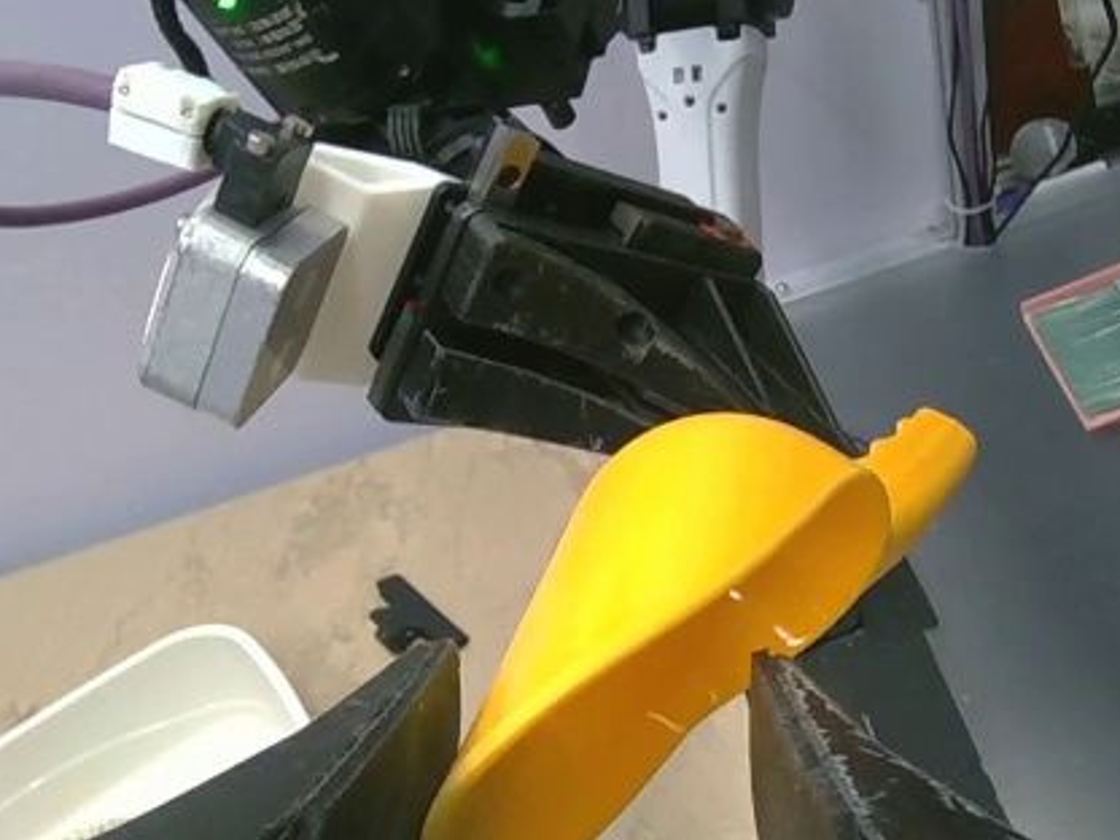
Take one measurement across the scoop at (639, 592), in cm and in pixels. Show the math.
True size ≈ 4.2 cm
Edge pixels: (571, 517), (732, 695)
Apparent size = √((732 − 571)² + (695 − 517)²) = 240 px
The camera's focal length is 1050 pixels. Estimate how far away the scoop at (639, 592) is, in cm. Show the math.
Depth = focal length × true size / apparent size = 1050 × 4.2 / 240 = 18.4 cm
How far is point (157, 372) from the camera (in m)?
0.22
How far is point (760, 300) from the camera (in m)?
0.30
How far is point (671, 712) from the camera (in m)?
0.17
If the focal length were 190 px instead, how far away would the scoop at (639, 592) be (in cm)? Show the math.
Depth = focal length × true size / apparent size = 190 × 4.2 / 240 = 3.3 cm
